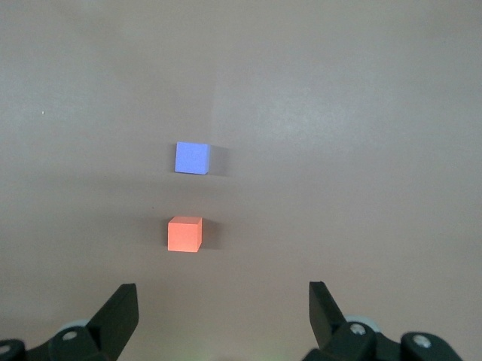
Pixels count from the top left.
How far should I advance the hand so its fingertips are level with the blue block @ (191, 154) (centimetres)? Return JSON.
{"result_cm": 42.2}
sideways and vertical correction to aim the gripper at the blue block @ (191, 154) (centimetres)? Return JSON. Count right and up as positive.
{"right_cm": -8.6, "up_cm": 6.5}
